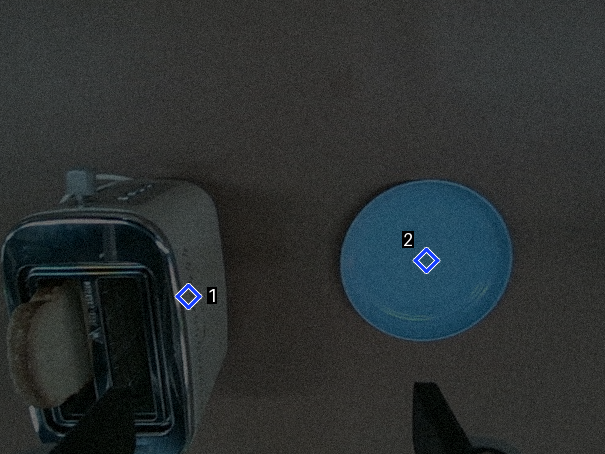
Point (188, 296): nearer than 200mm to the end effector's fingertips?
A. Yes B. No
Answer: B. No
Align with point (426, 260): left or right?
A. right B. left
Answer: A. right
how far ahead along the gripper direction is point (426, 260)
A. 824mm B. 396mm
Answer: B. 396mm
